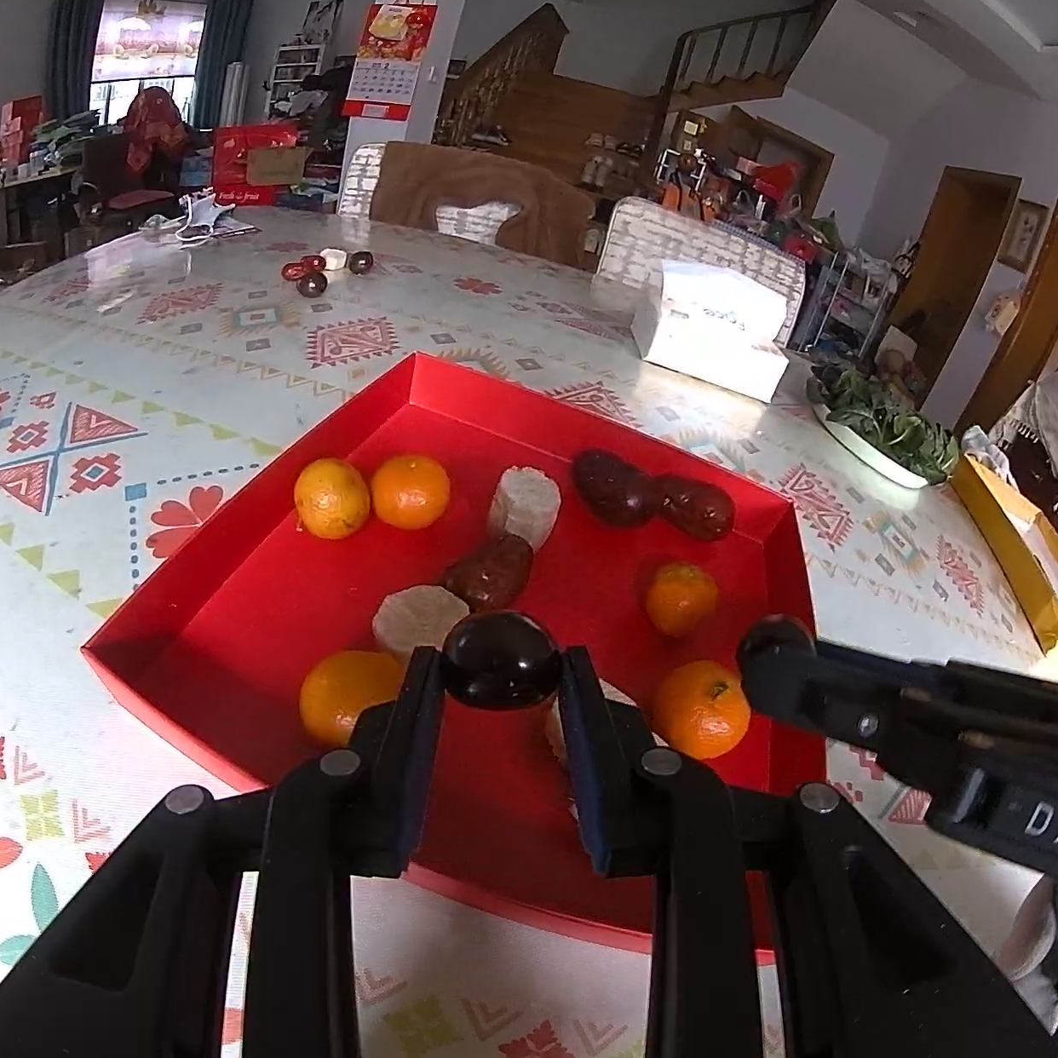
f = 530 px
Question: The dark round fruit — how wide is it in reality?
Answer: approx. 2.6 centimeters

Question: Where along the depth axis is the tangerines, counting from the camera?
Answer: approx. 15.8 centimeters

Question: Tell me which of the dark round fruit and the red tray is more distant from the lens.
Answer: the red tray

